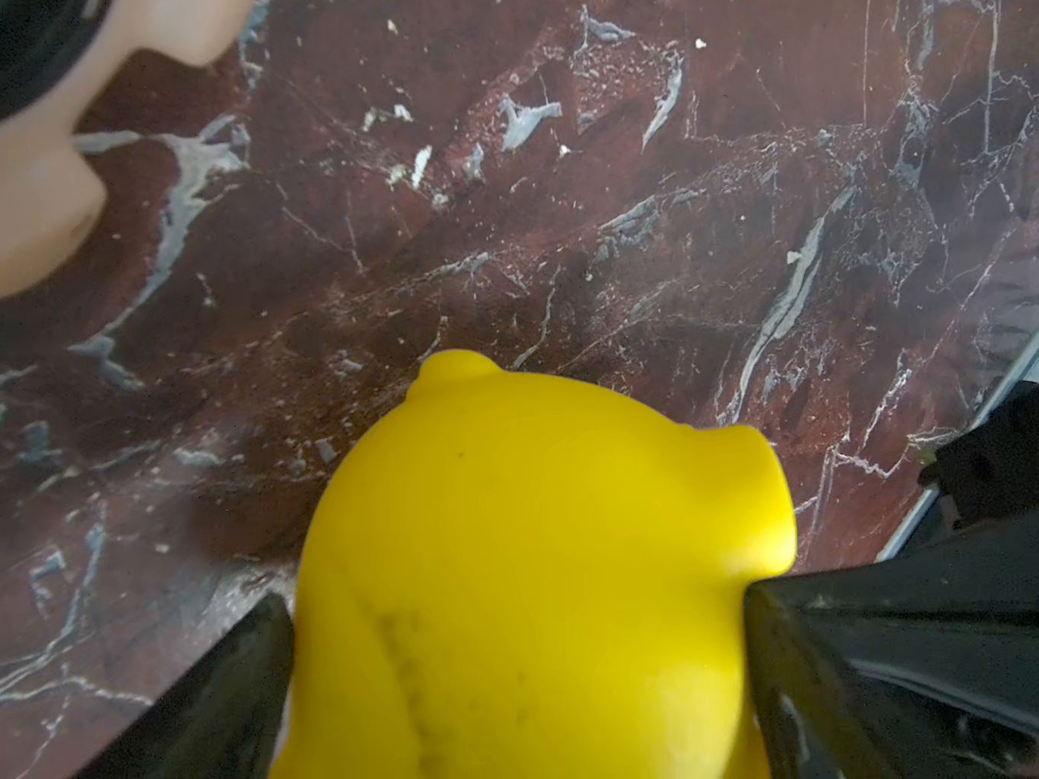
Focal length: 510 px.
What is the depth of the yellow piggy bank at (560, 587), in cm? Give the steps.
True size ≈ 7.8 cm
Edge pixels: (303, 556), (741, 609)
Apparent size = √((741 − 303)² + (609 − 556)²) = 441 px
Depth = focal length × true size ÷ apparent size = 510 × 7.8 ÷ 441 = 9.0 cm
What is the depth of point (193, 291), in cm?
12.8
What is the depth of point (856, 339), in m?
0.272
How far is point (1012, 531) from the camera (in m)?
0.105
